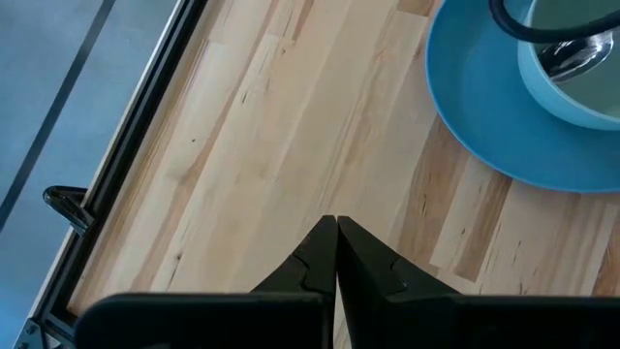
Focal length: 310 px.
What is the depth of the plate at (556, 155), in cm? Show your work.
Real size ≈ 20.8 cm
Edges: (431, 29), (594, 191)
Size in the image = √((594 − 431)² + (191 − 29)²) = 230 px
Distance = focal length × real size ÷ size in the image = 310 × 20.8 ÷ 230 = 28.0 cm
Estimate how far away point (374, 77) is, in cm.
34.3
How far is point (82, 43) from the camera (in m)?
1.63
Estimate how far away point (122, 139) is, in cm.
38.7
